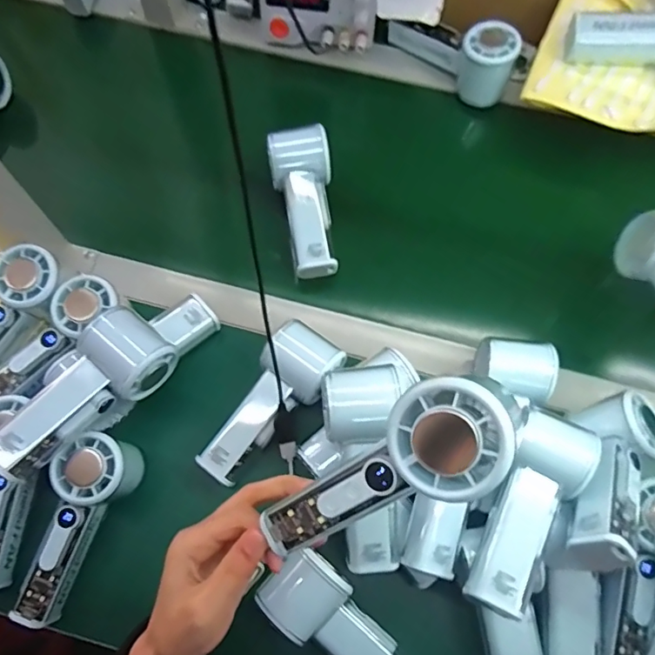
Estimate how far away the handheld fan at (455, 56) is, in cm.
54.8
